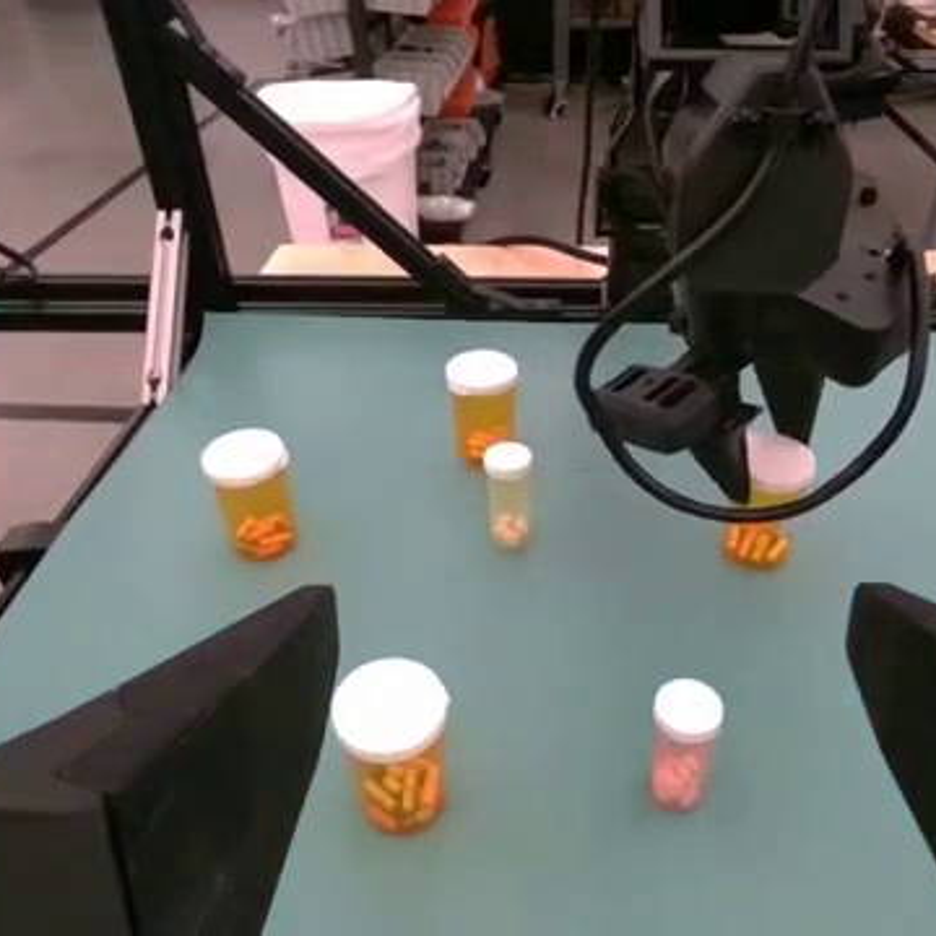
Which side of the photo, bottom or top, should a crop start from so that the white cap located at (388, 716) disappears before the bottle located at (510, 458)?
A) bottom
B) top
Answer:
A
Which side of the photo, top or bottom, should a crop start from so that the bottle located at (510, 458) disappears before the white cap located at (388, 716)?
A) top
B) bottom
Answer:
A
